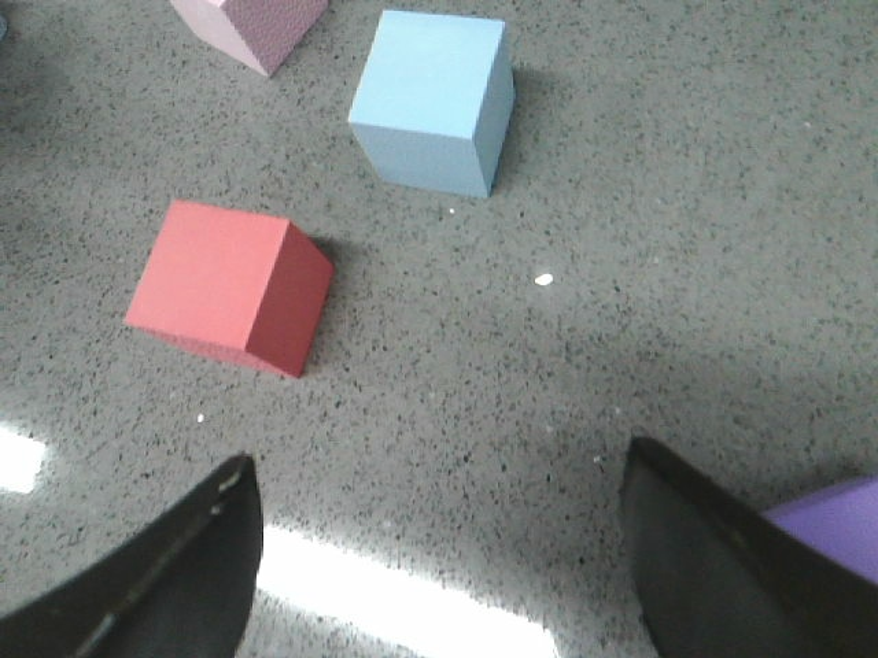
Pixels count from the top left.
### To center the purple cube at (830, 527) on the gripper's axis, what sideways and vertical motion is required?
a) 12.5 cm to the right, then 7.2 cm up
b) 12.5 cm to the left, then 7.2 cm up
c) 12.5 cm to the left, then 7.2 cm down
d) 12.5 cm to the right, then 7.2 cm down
d

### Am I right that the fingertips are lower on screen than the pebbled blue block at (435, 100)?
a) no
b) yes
b

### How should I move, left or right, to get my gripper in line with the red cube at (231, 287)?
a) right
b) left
b

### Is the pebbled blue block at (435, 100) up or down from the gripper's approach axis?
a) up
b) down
a

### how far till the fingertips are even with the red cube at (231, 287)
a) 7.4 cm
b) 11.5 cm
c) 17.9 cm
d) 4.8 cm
c

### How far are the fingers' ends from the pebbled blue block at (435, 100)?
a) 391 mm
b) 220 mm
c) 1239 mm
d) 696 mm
b

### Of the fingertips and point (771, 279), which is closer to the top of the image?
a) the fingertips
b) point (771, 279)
b

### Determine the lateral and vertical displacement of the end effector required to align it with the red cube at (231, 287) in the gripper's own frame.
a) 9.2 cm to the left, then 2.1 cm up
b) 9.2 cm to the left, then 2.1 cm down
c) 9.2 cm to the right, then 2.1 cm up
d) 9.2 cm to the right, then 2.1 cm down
b

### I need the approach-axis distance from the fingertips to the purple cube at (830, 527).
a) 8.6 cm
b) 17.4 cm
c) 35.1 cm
a

